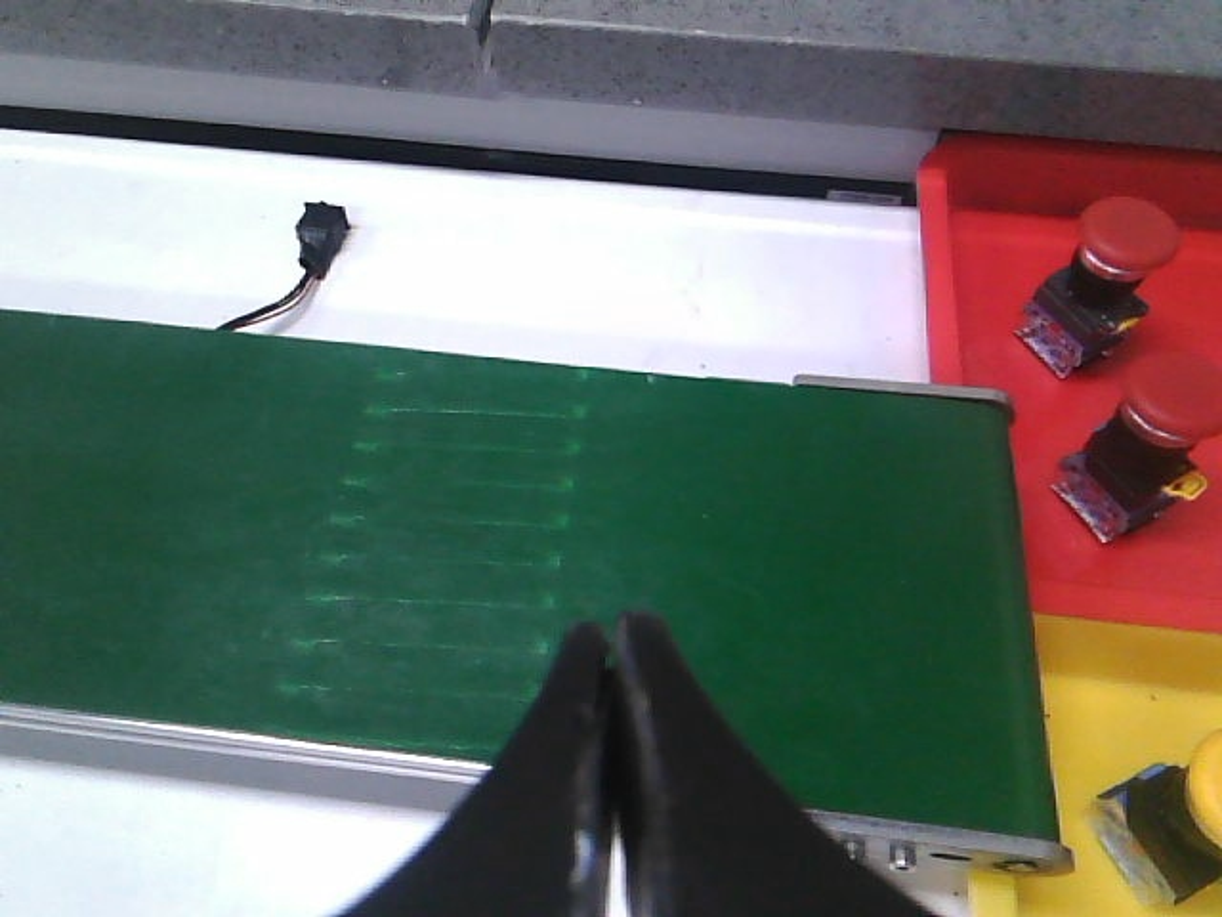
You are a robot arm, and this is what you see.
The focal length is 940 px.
Find the depth of the small black connector at pixel (325, 228). Tell me briefly.
Answer:
About 471 mm.
The small black connector at pixel (325, 228) — real length? Tell me briefly.
Answer:
About 36 mm.
Is the yellow button at pixel (1203, 788) or the yellow tray at pixel (1131, 692) the nearer one? Answer in a sentence.
Answer:
The yellow button sits closer.
